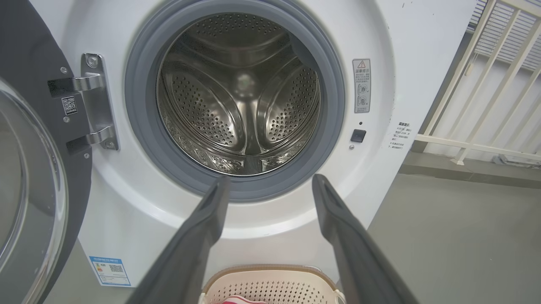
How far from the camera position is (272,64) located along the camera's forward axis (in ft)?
1.992

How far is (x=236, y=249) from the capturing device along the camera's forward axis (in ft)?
1.457

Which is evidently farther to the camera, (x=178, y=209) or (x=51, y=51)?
(x=178, y=209)

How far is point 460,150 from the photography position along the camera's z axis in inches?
59.65

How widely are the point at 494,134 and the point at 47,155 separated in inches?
91.52

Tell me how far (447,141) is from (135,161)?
1.935 metres

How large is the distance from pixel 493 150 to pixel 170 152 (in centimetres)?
224.6

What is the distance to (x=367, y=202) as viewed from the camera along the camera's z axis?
411mm

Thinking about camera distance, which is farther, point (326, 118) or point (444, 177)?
point (444, 177)

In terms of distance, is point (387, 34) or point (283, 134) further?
point (283, 134)

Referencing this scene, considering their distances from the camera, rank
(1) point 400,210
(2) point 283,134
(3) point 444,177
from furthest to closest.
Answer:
(3) point 444,177
(1) point 400,210
(2) point 283,134

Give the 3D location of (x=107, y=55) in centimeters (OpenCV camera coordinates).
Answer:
(-22.0, -14.9, 26.7)

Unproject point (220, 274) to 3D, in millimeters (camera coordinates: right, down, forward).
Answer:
(-108, 235, 439)

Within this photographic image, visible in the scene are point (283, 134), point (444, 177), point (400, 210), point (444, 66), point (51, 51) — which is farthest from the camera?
point (444, 177)

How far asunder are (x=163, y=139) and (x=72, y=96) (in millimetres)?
139

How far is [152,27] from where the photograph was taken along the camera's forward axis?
25.5 centimetres

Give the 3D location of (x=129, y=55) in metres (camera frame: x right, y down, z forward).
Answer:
(-0.192, -0.148, 0.270)

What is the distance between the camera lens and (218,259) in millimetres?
455

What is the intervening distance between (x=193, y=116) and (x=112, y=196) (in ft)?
1.288

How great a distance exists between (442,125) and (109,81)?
6.658 feet

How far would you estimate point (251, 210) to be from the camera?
16.58 inches

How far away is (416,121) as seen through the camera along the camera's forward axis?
334 millimetres

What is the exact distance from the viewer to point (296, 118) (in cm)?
70.7
